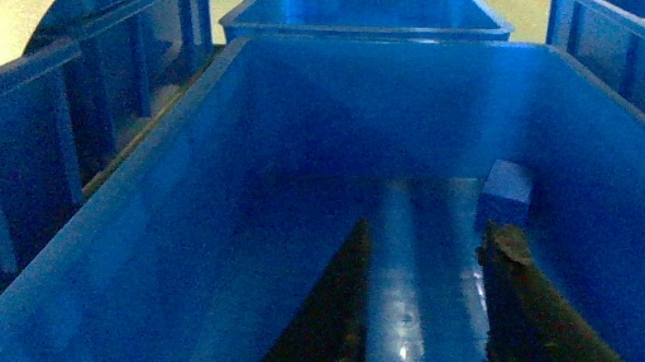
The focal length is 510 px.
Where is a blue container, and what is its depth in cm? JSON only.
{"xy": [406, 14], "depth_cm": 90.8}
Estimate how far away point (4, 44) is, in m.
0.414
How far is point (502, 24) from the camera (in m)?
0.564
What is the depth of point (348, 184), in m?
0.540
